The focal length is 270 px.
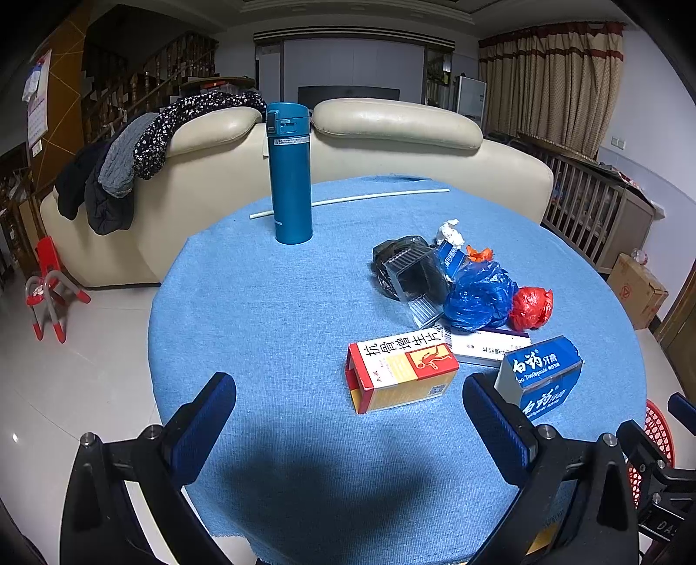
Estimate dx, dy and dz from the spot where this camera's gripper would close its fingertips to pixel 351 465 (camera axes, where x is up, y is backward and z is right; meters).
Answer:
(-0.092, -0.042, 0.004)

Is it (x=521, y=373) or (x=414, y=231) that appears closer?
(x=521, y=373)

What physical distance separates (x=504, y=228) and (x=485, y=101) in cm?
444.6

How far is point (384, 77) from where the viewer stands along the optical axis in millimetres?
3296

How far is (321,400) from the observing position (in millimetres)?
218

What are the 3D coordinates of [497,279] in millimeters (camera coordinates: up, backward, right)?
(19, -240, 153)

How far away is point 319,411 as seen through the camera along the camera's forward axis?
0.687 ft

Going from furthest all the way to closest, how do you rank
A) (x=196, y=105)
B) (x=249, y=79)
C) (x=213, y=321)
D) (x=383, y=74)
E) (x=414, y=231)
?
(x=383, y=74) → (x=249, y=79) → (x=196, y=105) → (x=414, y=231) → (x=213, y=321)

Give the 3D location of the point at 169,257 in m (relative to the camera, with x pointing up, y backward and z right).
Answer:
(0.171, -0.931, -0.740)

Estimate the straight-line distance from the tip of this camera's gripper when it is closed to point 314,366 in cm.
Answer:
12.3

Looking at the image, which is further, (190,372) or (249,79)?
(249,79)

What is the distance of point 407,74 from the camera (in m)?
3.257

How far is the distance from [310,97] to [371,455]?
4840mm

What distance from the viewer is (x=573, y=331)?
0.280 m

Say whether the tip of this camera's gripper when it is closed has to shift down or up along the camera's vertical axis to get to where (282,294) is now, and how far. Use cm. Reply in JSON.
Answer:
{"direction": "up", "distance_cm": 3.9}

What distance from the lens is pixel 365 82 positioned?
3.363 m

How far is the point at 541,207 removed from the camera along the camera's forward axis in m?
0.777

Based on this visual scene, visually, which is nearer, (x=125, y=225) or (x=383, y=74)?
(x=125, y=225)

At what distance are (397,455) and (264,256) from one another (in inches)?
13.00

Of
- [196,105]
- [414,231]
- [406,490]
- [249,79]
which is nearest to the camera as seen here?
[406,490]

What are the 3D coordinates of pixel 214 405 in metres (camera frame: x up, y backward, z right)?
(-0.041, -0.086, -0.050)

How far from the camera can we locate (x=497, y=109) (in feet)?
9.375

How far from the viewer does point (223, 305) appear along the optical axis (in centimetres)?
30.5

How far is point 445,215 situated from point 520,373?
455 mm

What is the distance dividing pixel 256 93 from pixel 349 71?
395.0cm

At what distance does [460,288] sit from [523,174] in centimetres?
79.4

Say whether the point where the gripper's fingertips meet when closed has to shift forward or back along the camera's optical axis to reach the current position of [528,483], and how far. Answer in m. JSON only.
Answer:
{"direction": "back", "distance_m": 0.087}
